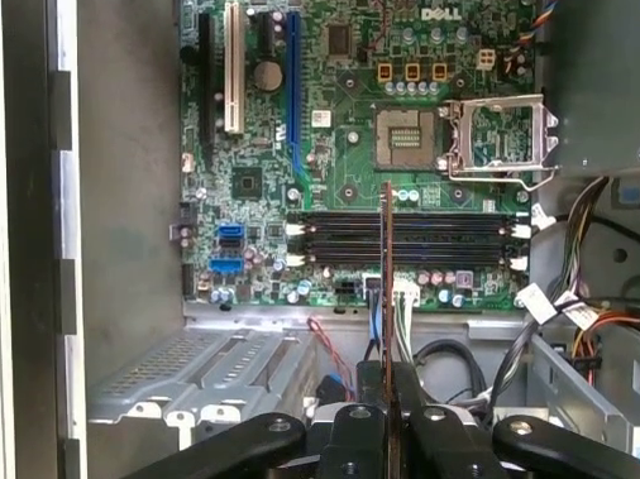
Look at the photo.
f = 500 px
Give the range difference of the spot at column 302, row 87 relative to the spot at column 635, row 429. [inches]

approximately 5.9 inches

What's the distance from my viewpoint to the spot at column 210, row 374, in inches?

approximately 11.0 inches

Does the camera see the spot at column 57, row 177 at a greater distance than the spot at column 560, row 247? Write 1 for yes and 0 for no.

0

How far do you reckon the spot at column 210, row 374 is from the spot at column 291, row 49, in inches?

approximately 8.4 inches

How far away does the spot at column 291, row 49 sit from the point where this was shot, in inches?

approximately 13.2 inches

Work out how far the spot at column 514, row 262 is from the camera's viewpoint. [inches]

approximately 12.6 inches

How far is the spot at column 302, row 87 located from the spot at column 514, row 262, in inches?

approximately 7.3 inches

